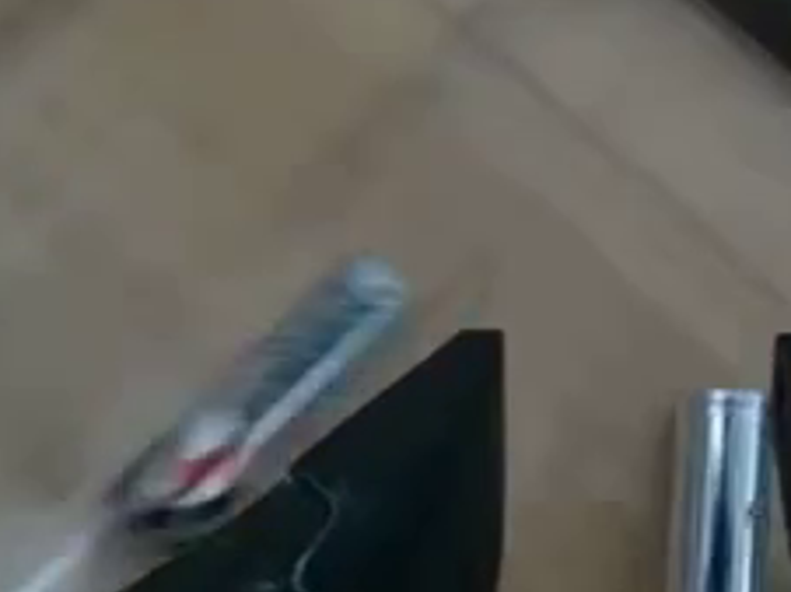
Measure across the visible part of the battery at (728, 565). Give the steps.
Physical span ≈ 1.4 cm
Edges: (670, 561), (764, 568)
Span in the image = sqrt((764 - 670)^2 + (568 - 561)^2) = 94 px
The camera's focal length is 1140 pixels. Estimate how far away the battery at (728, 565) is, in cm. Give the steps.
Distance from the camera = focal length * physical span / span in the image = 1140 * 1.4 / 94 = 17.0 cm
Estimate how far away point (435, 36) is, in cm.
19.3
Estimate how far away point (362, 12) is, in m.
0.193
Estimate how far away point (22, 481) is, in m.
0.170
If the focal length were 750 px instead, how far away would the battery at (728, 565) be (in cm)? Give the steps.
Distance from the camera = focal length * physical span / span in the image = 750 * 1.4 / 94 = 11.2 cm
